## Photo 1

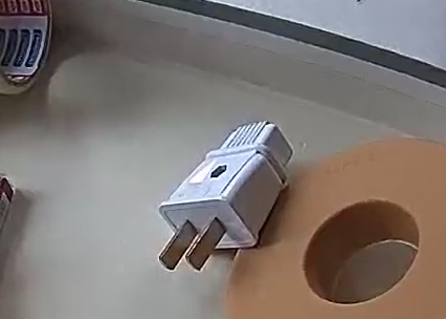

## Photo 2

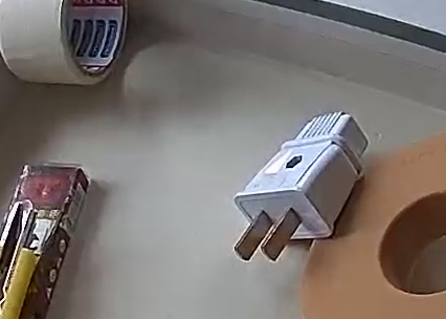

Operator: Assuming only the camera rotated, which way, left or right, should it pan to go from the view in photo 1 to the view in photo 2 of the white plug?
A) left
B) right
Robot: A
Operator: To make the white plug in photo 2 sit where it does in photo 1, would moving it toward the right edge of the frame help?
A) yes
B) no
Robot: B
